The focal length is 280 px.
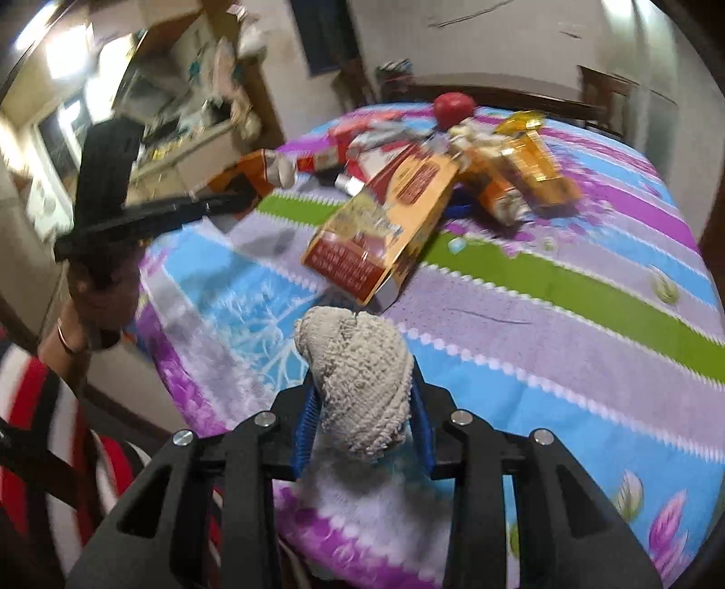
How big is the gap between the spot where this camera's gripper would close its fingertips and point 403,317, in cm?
5.5

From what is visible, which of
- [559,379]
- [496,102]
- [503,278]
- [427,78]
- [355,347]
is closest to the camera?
[355,347]

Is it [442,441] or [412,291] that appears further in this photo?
[412,291]

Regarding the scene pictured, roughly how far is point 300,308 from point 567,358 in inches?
7.06

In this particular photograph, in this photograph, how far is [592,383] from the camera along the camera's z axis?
111mm

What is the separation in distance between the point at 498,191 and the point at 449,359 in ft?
0.474

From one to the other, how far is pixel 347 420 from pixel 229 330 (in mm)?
151

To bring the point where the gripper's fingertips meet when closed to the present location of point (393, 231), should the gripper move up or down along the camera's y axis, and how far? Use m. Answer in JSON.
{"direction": "up", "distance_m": 0.083}

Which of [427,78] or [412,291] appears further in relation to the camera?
[427,78]

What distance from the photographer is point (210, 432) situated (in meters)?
0.141

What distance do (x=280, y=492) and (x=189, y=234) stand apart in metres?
0.373

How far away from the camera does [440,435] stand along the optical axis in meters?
0.071

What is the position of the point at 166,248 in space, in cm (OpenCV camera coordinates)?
(-30.7, -8.0, 34.5)

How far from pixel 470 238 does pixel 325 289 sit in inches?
4.77

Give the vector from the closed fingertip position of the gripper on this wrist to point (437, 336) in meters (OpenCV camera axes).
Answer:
(0.042, -0.015, 0.028)

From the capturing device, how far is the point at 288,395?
90mm

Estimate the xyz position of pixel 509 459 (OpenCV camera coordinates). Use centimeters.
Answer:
(4.1, 4.5, 6.2)

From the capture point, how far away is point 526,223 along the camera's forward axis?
0.206 metres

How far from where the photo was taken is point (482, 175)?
207 mm

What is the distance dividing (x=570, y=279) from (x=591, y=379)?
78mm

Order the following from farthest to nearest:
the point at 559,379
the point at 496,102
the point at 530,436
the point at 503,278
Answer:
the point at 496,102, the point at 503,278, the point at 559,379, the point at 530,436

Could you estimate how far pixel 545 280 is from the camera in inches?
6.47

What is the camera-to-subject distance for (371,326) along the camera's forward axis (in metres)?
0.099

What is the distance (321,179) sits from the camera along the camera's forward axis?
0.342 metres

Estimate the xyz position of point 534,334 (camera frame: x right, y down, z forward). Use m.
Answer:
(0.100, 0.020, 0.142)

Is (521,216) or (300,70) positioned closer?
(521,216)

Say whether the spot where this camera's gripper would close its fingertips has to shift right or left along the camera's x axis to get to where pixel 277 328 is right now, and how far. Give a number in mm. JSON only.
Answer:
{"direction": "left", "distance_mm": 62}
